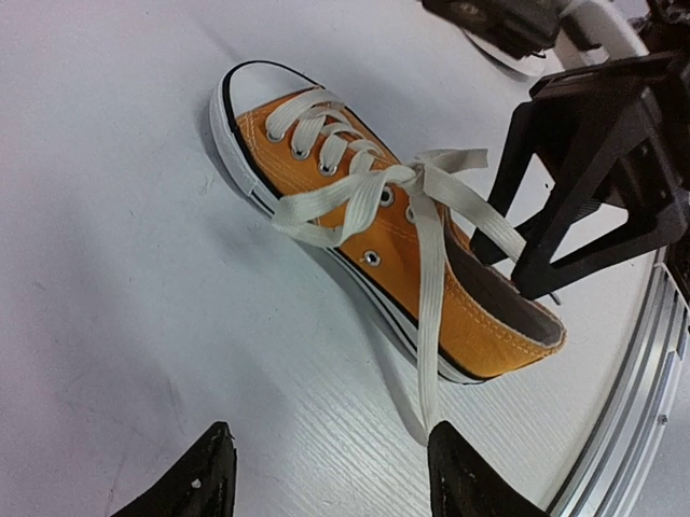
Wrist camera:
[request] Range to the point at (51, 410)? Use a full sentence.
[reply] The camera is separated from the point at (51, 410) by 5.6 in.
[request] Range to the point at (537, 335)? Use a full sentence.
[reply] The camera is separated from the point at (537, 335) by 6.1 in.
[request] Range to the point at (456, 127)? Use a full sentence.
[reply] The camera is separated from the point at (456, 127) by 11.6 in.
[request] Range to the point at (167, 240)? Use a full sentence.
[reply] The camera is separated from the point at (167, 240) by 7.7 in.
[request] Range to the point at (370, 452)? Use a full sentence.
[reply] The camera is separated from the point at (370, 452) by 7.1 in.
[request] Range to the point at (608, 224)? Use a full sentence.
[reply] The camera is separated from the point at (608, 224) by 12.6 in.
